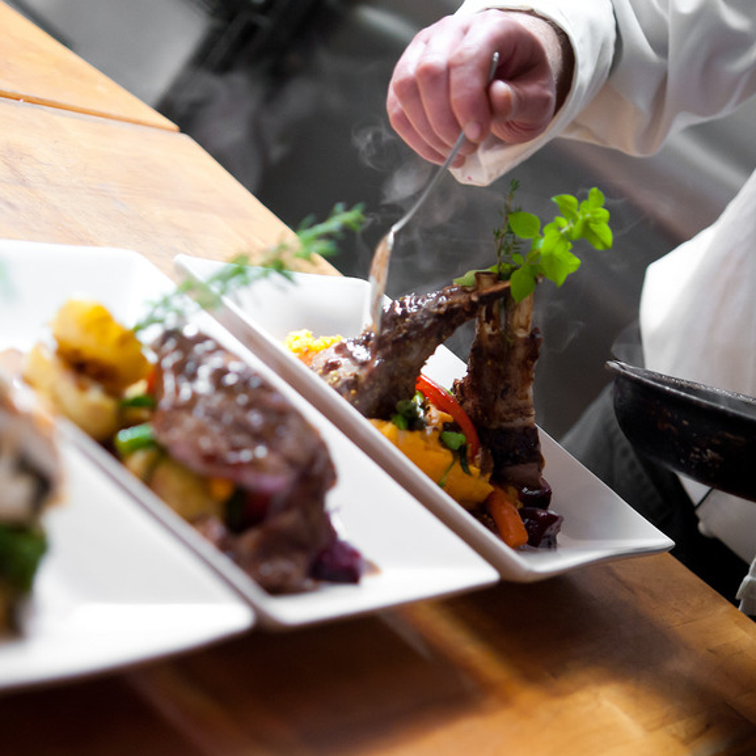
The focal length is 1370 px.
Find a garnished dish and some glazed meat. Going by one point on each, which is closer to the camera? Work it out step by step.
Garnished dish: pixel (491, 383), depth ≈ 80.0 cm
Glazed meat: pixel (245, 455), depth ≈ 53.8 cm
Compare the depths: 53.8 < 80.0
Closer to the camera: glazed meat
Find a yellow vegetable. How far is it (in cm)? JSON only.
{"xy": [439, 463], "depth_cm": 75.2}
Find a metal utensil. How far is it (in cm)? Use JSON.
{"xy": [398, 226], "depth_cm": 74.7}
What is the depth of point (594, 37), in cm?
96.4
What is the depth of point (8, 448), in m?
0.491
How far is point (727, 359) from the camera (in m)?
1.046
